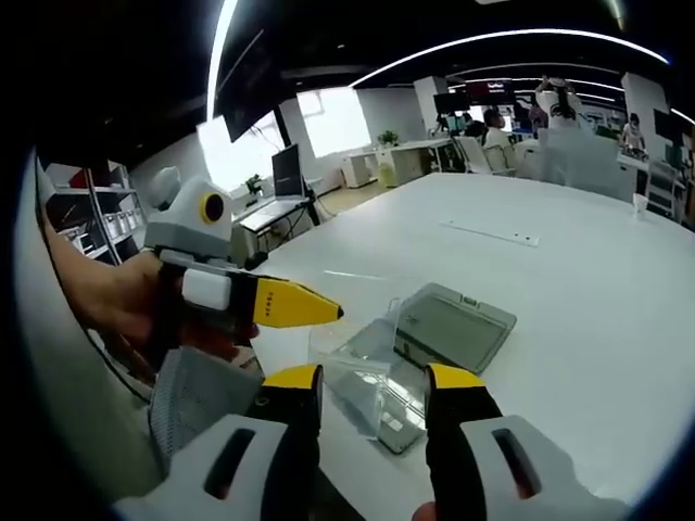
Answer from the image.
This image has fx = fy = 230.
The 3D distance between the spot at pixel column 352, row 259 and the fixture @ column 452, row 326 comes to 34.1 cm.
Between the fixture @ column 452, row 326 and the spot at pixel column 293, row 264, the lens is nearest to the fixture @ column 452, row 326.
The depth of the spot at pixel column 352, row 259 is 59.0 cm.
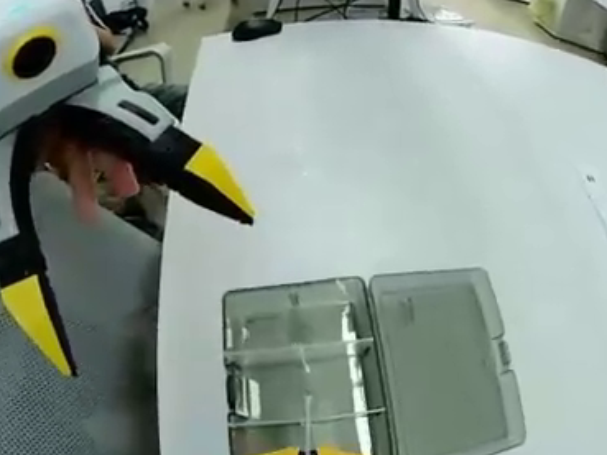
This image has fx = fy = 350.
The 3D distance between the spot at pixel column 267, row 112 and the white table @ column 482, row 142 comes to 30.3 cm.
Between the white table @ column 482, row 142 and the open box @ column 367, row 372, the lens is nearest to the open box.
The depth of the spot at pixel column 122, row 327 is 30.0 cm.
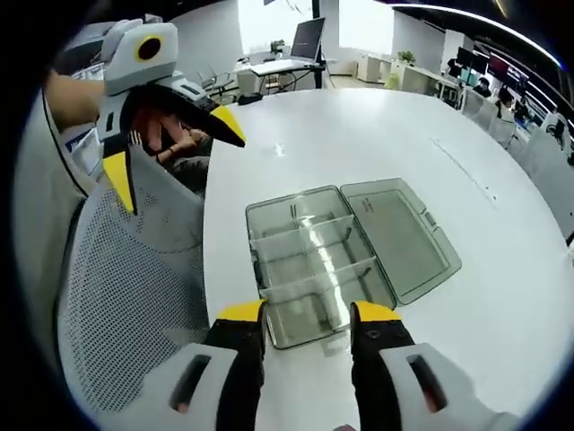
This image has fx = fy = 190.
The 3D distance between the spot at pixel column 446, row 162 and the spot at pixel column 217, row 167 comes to 52.5 cm.
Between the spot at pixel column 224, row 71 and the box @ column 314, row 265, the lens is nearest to the box @ column 314, row 265.
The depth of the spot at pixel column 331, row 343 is 16.5 cm.
